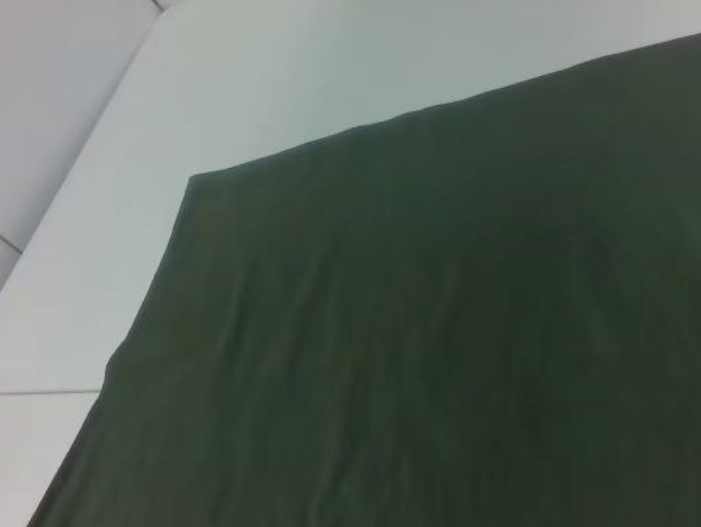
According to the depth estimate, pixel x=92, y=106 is 96.0 cm from the camera.
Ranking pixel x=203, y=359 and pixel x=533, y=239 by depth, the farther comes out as pixel x=203, y=359.
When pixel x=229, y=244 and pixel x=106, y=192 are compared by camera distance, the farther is pixel x=106, y=192.
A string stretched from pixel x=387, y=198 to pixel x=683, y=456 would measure 28.3 cm.
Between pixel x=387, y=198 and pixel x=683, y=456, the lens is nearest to pixel x=683, y=456.
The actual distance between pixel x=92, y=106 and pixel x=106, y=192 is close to 17.6 cm.
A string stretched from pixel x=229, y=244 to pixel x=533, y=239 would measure 27.1 cm.
